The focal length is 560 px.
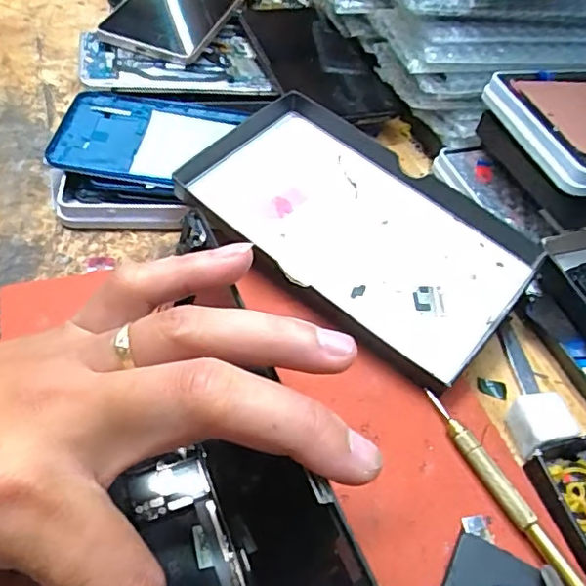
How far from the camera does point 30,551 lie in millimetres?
136

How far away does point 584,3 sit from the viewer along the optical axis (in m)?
0.34

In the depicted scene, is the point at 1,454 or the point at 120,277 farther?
the point at 120,277

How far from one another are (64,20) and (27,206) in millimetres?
241

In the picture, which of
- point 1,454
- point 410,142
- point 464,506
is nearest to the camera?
point 1,454

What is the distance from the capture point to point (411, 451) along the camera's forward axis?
243 mm

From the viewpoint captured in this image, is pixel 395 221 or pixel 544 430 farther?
pixel 395 221

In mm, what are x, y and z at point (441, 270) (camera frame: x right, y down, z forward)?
(79, -12, 298)

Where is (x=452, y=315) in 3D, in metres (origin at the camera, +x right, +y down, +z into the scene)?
(0.081, 0.012, 0.286)

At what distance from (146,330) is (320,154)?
0.20 meters

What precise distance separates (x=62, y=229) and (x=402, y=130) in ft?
0.79

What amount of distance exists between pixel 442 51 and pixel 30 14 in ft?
1.17

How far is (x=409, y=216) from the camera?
1.033 feet

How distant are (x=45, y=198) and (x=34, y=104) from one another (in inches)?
4.06

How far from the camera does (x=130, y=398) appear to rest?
5.75 inches

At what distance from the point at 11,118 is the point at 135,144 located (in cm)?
9.9

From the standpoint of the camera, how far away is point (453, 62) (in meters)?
0.34

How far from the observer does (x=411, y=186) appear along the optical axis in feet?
1.06

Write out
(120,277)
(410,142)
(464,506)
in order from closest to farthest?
(120,277) < (464,506) < (410,142)

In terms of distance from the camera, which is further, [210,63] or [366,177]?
[210,63]

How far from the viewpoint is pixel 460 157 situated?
14.34 inches

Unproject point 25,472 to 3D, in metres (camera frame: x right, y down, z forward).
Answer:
(-0.065, 0.043, 0.137)

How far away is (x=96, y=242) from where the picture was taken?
0.31 metres
